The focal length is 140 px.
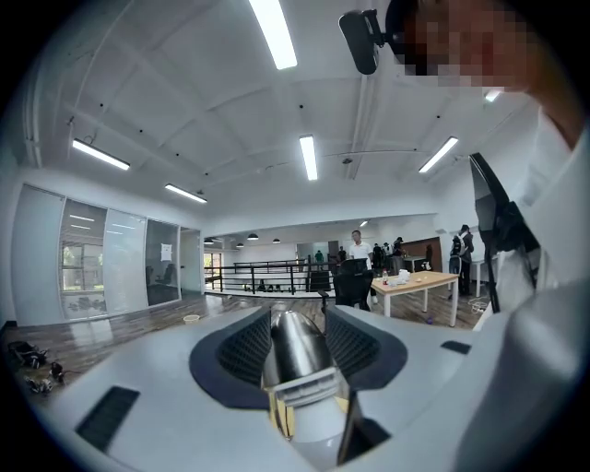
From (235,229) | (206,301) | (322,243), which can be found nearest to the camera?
(206,301)

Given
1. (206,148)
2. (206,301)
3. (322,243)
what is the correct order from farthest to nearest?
(322,243)
(206,301)
(206,148)

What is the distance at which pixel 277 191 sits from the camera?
4.213 meters

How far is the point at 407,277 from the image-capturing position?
1.653m

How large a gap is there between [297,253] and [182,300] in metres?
4.171

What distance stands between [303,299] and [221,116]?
15.366 feet

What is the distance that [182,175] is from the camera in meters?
3.099

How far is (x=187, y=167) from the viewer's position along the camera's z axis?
9.612 feet

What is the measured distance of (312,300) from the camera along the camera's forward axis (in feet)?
11.838

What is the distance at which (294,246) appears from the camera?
5222 mm

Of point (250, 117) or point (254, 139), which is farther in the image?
point (254, 139)

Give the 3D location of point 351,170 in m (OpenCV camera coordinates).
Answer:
(1.520, -1.875, 3.543)

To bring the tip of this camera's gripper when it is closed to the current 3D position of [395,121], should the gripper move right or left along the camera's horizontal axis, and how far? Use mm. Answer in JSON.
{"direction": "right", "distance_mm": 1968}

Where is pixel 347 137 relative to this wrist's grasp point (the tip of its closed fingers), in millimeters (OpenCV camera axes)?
(1081, -2231, 2478)

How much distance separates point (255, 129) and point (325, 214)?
2729mm

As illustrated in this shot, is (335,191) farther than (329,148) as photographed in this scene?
Yes

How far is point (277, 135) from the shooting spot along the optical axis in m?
2.569

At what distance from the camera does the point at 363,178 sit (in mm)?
3841

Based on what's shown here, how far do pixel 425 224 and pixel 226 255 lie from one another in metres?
8.588

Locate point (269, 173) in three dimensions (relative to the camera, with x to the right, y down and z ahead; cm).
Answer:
(-80.7, -185.0, 383.1)

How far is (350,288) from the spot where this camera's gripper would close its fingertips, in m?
1.498

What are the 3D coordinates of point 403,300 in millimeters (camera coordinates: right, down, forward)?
(2459, 1489, 2617)

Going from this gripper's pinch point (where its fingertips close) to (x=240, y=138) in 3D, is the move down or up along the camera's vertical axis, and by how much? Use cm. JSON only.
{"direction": "up", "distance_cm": 221.0}

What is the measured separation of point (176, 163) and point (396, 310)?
6004 millimetres

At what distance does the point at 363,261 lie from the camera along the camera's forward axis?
1441mm

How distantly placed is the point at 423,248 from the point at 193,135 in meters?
8.323

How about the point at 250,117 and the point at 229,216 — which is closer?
the point at 250,117
